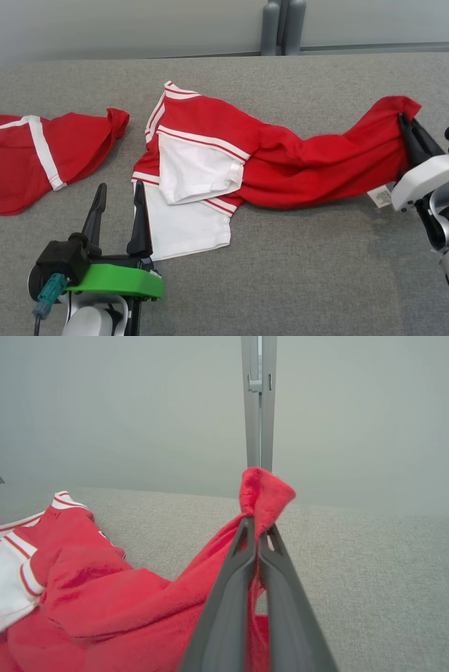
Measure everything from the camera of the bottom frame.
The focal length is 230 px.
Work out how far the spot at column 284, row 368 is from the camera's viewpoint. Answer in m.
0.407 m from the camera.
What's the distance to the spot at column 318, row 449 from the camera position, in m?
The camera is 0.480 m from the spot at column 318, row 449.
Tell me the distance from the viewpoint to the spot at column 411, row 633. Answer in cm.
Looks like 18.1 cm.
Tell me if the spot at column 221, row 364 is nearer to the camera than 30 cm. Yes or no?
No.
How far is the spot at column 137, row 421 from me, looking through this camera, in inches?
Roughly 22.3 in.
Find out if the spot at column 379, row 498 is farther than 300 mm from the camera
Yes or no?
Yes.
